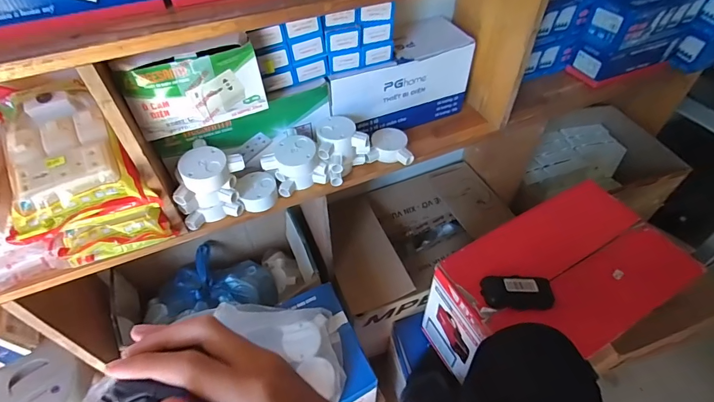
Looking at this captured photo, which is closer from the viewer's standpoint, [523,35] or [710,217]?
[523,35]

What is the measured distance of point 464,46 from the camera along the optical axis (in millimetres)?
678

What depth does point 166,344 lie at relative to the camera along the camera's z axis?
23.8cm

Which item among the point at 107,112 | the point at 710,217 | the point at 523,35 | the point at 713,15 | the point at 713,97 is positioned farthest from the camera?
the point at 710,217

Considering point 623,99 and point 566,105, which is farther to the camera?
point 623,99

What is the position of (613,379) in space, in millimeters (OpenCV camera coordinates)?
(740, 514, 1109)

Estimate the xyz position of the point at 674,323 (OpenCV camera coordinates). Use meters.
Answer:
(0.858, 0.332, 1.040)

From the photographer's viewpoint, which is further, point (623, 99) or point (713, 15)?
point (623, 99)

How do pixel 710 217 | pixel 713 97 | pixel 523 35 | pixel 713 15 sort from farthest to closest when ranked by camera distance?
pixel 710 217, pixel 713 97, pixel 713 15, pixel 523 35

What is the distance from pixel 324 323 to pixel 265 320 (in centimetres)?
10.9

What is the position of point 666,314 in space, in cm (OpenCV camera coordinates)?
(84.1, 31.0, 104.8)

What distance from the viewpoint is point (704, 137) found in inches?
40.59

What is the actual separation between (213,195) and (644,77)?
113.1 cm

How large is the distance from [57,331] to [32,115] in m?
0.355

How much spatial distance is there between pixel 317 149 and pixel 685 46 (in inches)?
35.70

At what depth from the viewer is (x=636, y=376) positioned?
109.1 centimetres

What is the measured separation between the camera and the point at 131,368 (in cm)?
21.8

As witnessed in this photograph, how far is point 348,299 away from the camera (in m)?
0.822

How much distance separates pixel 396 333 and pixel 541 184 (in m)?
0.571

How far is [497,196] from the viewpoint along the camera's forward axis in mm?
1013

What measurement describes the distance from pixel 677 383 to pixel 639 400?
0.107 meters

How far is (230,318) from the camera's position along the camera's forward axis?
0.556 m

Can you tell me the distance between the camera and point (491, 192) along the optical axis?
1.027m
